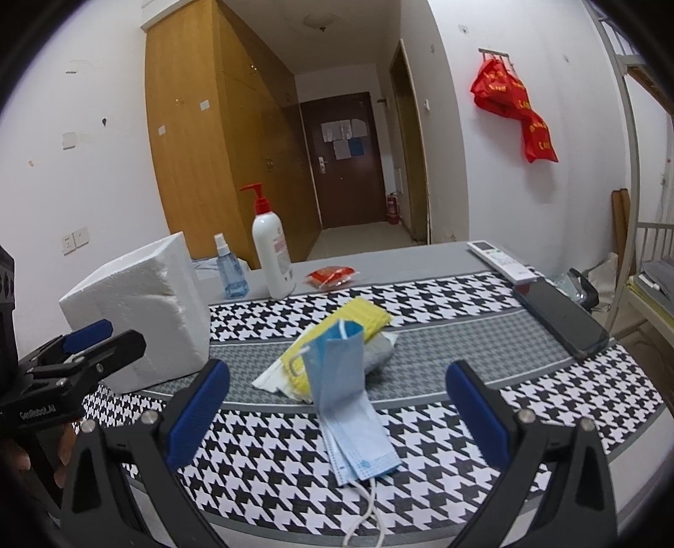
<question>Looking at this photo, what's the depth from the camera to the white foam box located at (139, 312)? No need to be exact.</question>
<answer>Roughly 24 centimetres.</answer>
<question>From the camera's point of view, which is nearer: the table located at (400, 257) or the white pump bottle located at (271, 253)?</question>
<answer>The closer one is the white pump bottle.</answer>
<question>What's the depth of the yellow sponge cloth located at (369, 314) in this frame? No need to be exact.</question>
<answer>That's 26 centimetres.</answer>
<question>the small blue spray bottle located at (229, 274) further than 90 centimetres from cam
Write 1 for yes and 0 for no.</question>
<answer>0</answer>
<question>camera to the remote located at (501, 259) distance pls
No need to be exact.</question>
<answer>The remote located at (501, 259) sits about 39 centimetres away.</answer>
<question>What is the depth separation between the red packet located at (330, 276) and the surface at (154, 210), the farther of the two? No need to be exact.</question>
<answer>My estimate is 89 centimetres.</answer>
